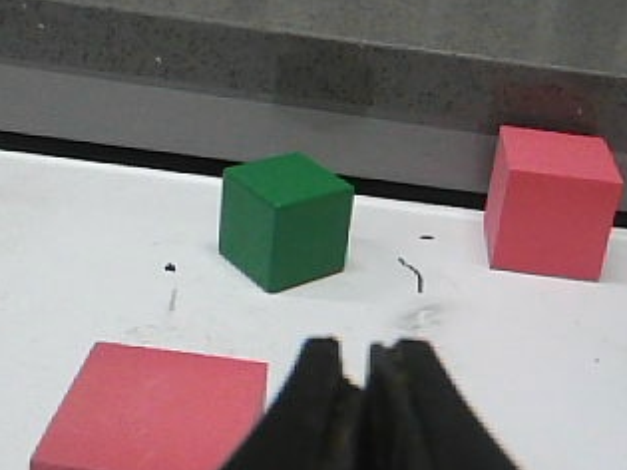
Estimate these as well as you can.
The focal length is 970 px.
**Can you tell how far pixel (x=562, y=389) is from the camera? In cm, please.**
Around 43.3 centimetres

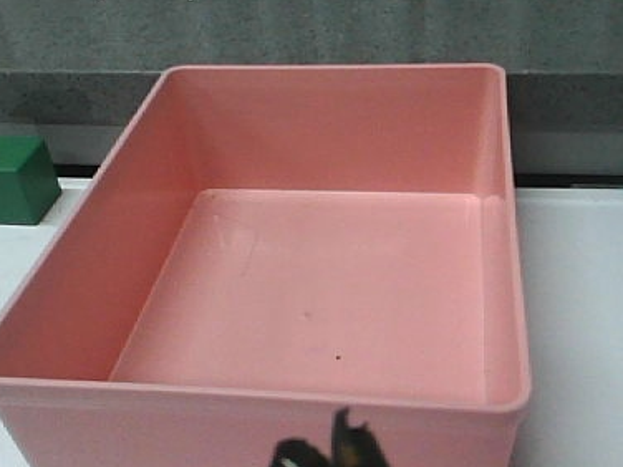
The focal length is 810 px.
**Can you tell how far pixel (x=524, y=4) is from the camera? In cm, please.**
Around 66.0 centimetres

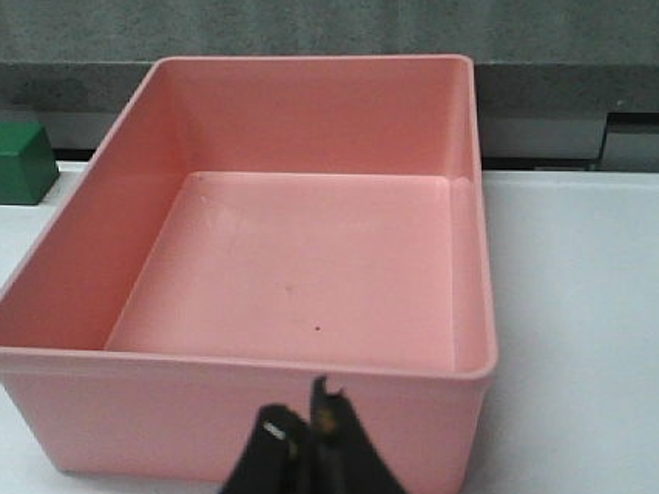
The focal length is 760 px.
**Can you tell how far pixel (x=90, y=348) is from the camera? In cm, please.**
Around 46.1 centimetres

